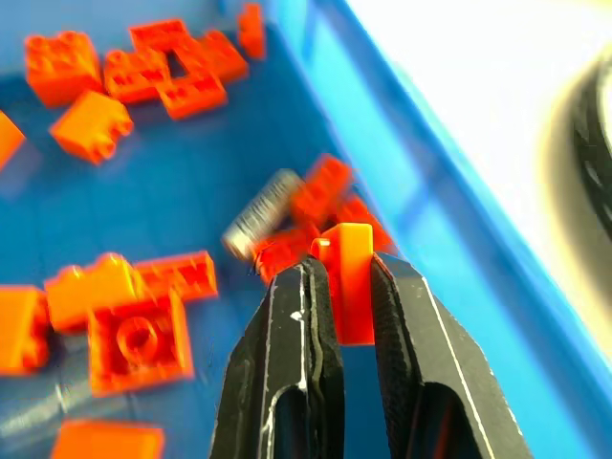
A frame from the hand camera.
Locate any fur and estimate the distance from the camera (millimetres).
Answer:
I can't see the fur here.
